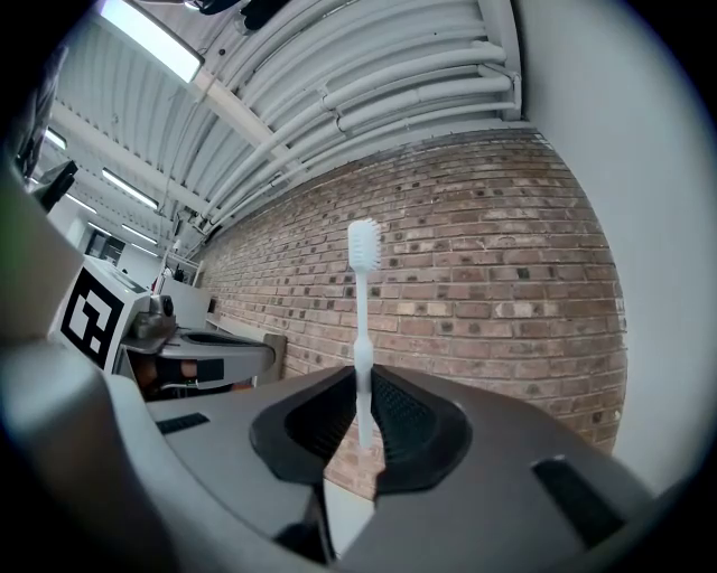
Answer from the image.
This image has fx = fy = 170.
Estimate depth: the white toothbrush. A rough figure will do. Write numbers in words.
=> One hundred thirteen millimetres.
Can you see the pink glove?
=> No.
